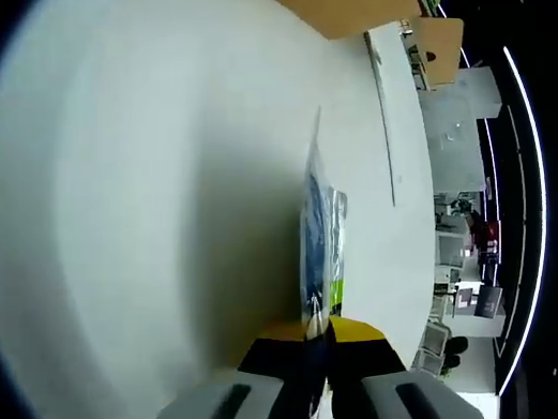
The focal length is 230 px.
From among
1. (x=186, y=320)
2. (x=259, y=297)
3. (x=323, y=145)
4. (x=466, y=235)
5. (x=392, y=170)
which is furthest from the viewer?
(x=466, y=235)

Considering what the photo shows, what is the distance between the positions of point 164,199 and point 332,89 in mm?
152

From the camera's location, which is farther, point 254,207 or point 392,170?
point 392,170

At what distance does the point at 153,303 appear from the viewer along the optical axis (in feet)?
0.22

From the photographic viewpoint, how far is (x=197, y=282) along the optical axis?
0.08m

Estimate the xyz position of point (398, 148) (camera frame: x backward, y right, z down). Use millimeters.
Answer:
(-302, 180, -95)

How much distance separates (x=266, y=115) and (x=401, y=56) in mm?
656

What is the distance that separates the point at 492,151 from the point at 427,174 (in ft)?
15.71

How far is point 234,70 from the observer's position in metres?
0.10

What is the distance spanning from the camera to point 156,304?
0.07 m

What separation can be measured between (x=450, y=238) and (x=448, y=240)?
0.109 ft

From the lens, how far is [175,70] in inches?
2.88

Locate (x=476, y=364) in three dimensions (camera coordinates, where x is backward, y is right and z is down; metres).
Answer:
(-2.385, 3.824, 3.187)

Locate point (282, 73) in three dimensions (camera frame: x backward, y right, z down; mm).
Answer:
(-119, -1, -82)

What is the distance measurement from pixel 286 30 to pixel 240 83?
72 mm

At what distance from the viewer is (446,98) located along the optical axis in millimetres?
712

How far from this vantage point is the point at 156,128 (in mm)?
71

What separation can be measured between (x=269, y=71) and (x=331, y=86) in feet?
0.23

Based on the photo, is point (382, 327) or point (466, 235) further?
point (466, 235)

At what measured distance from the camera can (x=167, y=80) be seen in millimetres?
72

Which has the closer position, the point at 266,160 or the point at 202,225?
the point at 202,225

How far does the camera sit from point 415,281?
363mm

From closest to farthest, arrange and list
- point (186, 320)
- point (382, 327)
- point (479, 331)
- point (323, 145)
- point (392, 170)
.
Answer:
point (186, 320), point (323, 145), point (382, 327), point (392, 170), point (479, 331)
